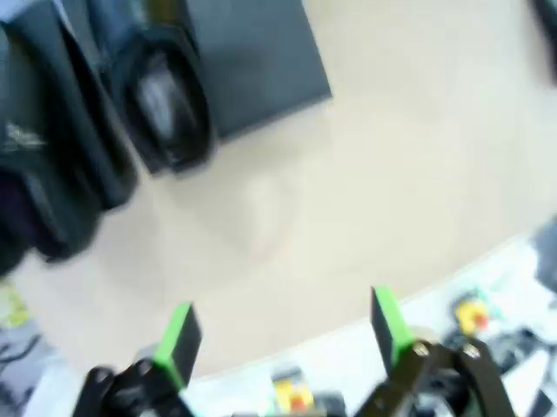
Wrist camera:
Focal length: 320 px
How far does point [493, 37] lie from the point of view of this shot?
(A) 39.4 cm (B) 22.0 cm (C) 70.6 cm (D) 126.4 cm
A
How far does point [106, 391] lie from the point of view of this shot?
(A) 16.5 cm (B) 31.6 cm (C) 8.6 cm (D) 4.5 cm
C
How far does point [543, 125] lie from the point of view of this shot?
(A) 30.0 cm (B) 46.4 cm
B
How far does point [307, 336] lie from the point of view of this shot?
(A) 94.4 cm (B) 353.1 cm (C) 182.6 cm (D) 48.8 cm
D
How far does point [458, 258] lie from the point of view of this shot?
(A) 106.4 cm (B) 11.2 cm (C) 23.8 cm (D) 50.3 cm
D
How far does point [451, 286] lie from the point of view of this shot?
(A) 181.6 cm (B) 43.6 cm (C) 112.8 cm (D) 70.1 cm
D
